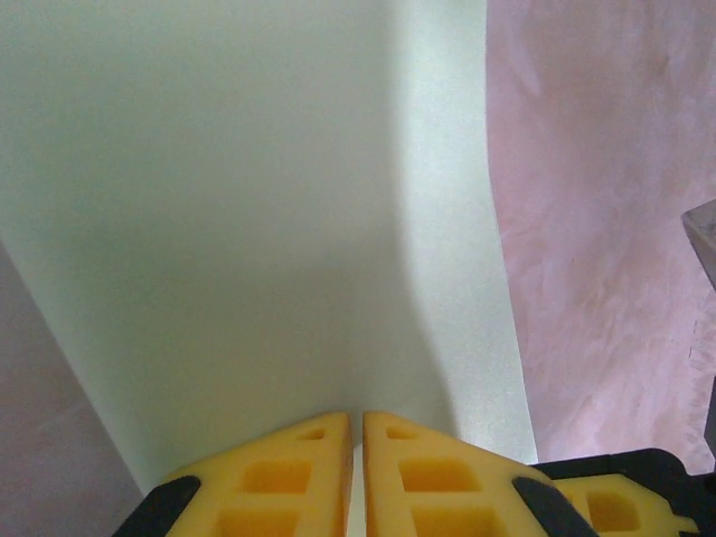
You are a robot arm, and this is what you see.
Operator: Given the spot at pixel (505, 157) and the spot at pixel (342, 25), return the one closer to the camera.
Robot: the spot at pixel (342, 25)
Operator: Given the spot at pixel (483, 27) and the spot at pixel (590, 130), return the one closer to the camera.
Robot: the spot at pixel (483, 27)
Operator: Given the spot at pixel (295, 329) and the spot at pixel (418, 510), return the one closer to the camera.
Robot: the spot at pixel (418, 510)
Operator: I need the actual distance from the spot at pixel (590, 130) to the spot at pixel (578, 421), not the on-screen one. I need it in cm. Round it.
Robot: approximately 10cm
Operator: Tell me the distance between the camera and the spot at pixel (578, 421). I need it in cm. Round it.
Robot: approximately 16cm
